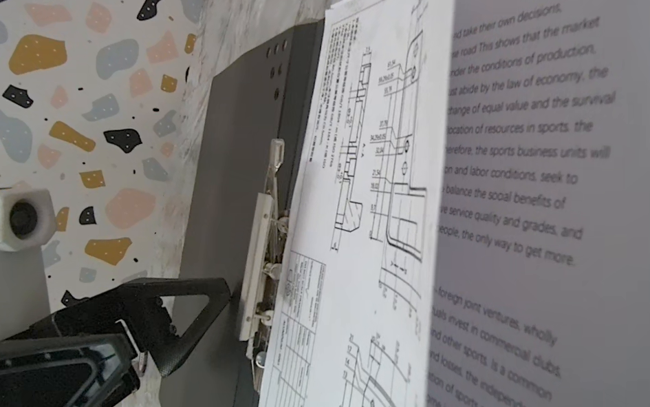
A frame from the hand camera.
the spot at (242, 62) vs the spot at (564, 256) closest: spot at (564, 256)
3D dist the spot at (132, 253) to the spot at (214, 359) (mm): 450
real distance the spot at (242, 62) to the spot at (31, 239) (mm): 187
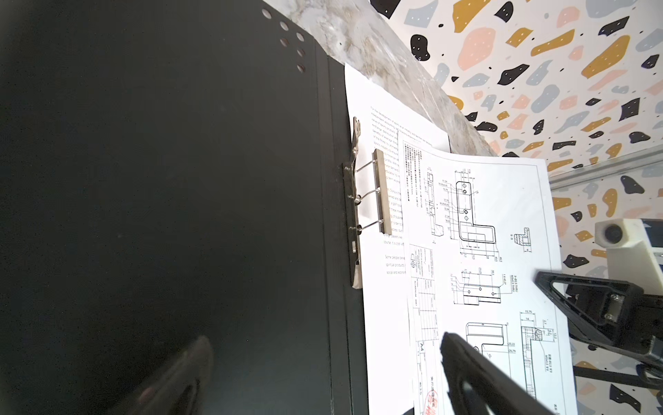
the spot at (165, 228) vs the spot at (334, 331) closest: spot at (165, 228)
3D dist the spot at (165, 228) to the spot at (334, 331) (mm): 116
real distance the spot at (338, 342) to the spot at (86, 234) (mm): 143
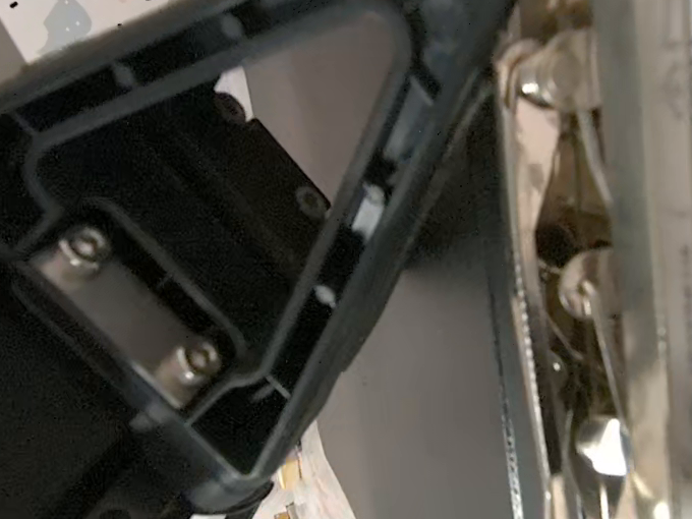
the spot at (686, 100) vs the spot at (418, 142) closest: spot at (686, 100)
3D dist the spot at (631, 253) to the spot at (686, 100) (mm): 18
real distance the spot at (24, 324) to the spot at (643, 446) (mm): 83
